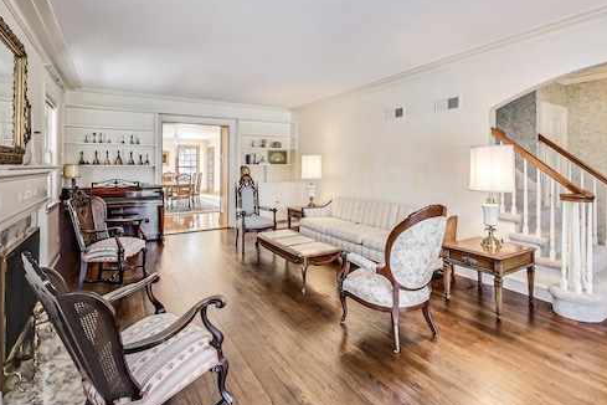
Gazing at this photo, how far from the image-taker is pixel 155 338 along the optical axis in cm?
157

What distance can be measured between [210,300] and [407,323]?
1.89 metres

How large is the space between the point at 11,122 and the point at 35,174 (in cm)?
44

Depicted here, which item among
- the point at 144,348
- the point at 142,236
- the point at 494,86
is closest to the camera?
the point at 144,348

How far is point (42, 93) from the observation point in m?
4.05

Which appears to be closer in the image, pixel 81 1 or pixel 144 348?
pixel 144 348

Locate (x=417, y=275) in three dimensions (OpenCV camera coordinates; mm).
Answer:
(857, 544, 2678)

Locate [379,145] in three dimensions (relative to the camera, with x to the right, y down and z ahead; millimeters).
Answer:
(1202, -902, 5643)

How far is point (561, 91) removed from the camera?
568 cm

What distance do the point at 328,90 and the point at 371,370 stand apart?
489 cm

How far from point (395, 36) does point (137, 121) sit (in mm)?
5103

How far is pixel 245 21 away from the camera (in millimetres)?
3321

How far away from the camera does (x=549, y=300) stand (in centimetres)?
350

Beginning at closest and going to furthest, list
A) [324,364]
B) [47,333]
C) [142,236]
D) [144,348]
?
1. [144,348]
2. [324,364]
3. [47,333]
4. [142,236]

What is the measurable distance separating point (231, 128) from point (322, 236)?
361 cm

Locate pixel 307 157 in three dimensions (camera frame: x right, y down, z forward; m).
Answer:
(0.07, -0.87, 6.75)

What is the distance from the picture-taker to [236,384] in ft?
7.15

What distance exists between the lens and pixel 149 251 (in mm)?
5626

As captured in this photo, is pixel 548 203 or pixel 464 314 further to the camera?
pixel 548 203

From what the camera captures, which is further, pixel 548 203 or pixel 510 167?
pixel 548 203

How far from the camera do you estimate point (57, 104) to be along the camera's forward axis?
17.2 feet

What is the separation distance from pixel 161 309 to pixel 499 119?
5667 millimetres

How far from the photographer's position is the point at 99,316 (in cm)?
134
